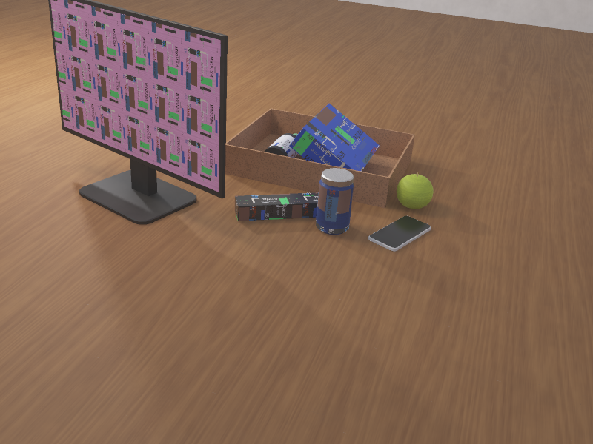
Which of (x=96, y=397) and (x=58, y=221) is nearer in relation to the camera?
(x=96, y=397)

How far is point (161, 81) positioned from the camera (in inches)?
49.77

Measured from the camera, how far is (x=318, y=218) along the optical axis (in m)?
1.356

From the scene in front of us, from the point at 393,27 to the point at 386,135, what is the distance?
168.5 centimetres

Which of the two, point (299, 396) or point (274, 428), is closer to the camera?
point (274, 428)

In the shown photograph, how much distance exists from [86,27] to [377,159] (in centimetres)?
77.8

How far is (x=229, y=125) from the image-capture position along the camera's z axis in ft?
6.160

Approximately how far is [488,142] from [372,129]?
39.0 centimetres

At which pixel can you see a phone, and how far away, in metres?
(399, 233), 1.365 metres

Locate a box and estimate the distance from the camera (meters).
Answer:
(334,141), 1.542 meters

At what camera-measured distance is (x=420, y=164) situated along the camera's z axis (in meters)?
1.717

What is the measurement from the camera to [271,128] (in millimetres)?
1824

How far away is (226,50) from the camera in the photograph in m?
1.144

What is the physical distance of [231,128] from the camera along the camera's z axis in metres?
1.858

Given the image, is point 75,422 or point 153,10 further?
point 153,10

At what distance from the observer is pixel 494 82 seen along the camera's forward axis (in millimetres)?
2460

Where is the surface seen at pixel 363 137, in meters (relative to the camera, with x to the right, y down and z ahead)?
(0.168, -0.212, 1.648)

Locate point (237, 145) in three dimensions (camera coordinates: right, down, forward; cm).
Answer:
(-14.5, -18.9, 162.6)

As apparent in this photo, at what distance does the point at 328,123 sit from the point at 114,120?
19.59 inches
